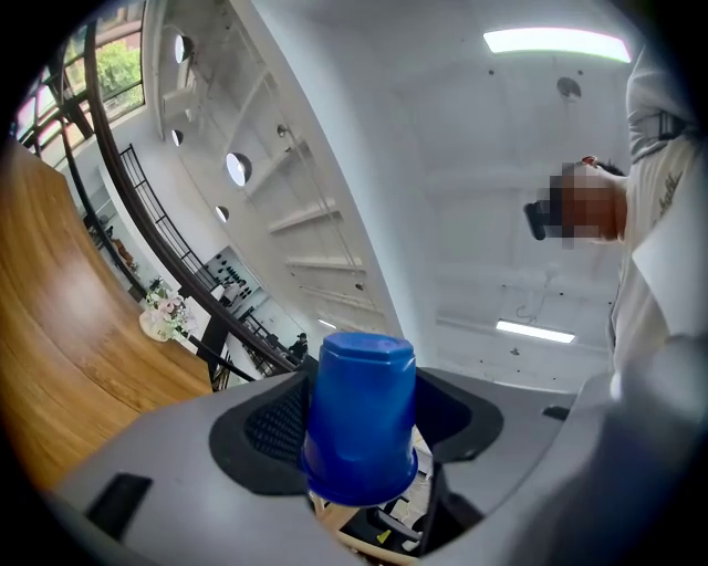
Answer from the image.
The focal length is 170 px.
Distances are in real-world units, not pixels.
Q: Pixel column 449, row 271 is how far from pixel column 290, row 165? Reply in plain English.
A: 4.20 m or so.
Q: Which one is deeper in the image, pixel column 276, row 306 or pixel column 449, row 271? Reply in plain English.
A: The farther one is pixel column 276, row 306.
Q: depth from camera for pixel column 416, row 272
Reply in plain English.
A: It's roughly 2.43 m from the lens.
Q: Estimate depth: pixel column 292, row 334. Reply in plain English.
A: About 7.36 m from the camera.
